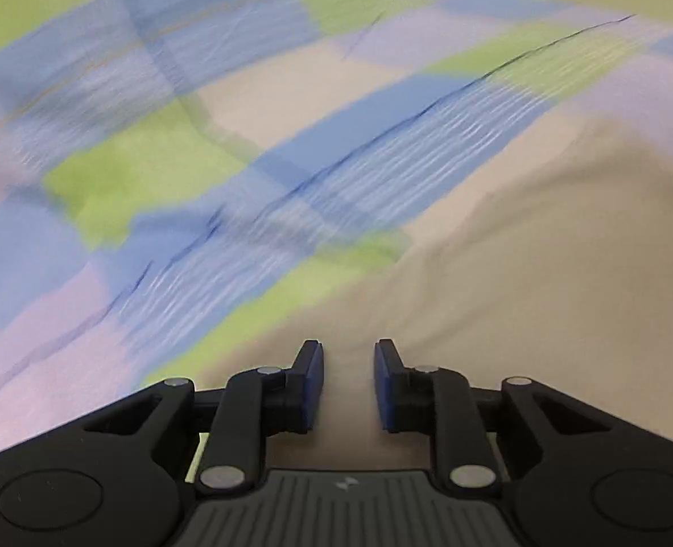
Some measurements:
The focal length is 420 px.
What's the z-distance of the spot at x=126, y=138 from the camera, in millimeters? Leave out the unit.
350
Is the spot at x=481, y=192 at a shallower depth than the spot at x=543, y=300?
no
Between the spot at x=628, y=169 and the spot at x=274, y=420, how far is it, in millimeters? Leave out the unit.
201
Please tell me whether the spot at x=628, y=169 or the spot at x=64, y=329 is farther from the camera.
spot at x=64, y=329
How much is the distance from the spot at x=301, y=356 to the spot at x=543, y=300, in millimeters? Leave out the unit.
91
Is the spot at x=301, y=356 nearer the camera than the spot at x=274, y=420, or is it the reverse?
spot at x=274, y=420
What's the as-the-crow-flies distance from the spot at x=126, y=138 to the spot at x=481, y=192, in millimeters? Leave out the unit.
318
